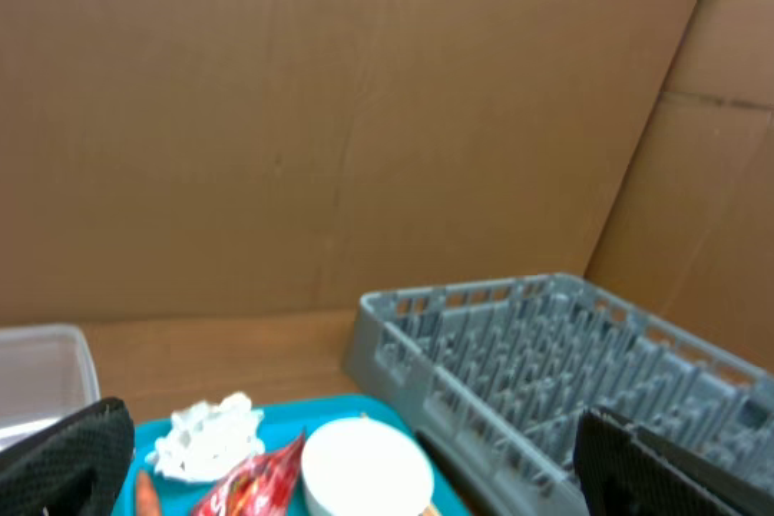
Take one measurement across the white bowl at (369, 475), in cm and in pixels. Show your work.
Physical span ≈ 12.1 cm
Opposite edges: (301, 466), (430, 466)
Apparent span = 430 − 301 = 129 px
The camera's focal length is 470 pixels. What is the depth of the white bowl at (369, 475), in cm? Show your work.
Distance = focal length × physical span ÷ apparent span = 470 × 12.1 ÷ 129 = 44.1 cm
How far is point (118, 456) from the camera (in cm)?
8.9
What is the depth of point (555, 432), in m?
0.517
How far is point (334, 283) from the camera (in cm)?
77.0
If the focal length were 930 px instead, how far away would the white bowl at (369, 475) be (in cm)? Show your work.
Distance = focal length × physical span ÷ apparent span = 930 × 12.1 ÷ 129 = 87.2 cm
